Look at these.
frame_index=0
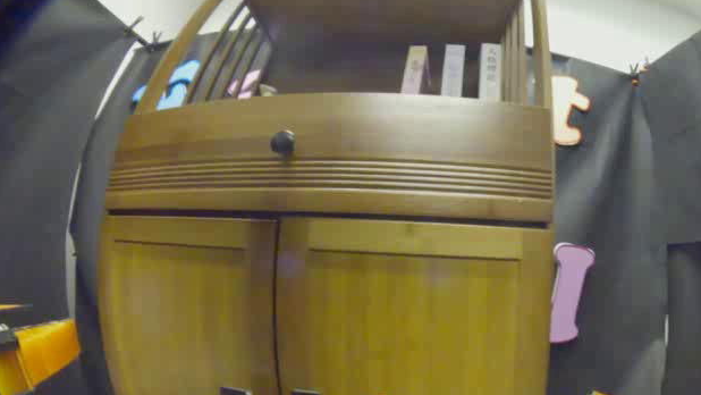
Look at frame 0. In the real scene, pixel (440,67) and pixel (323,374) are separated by 69.0 centimeters, point to point.
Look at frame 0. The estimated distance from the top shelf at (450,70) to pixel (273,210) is 49.1 centimeters.
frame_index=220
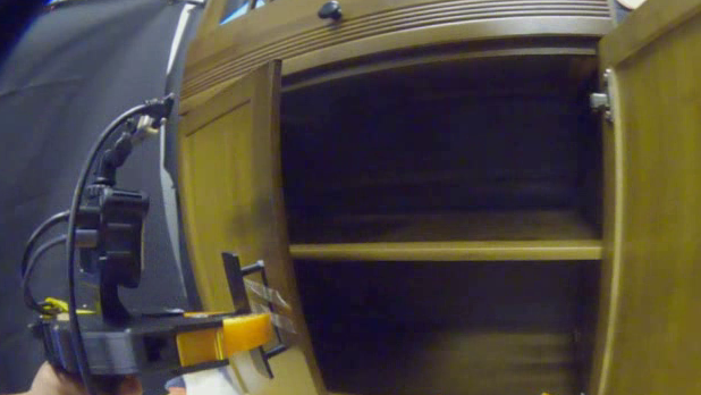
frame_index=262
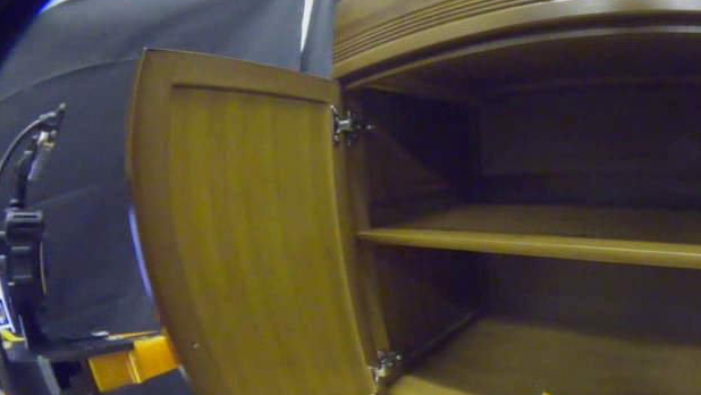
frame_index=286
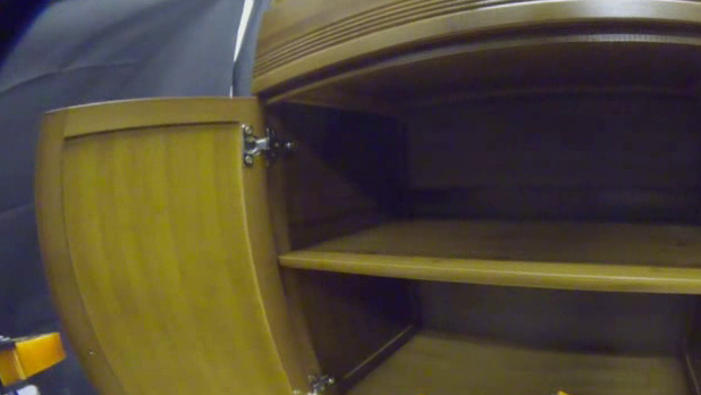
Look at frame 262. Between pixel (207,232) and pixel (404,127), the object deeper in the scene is pixel (404,127).
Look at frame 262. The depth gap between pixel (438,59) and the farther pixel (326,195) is 9.3 centimeters.
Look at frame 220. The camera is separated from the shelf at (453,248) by 34.6 centimeters.
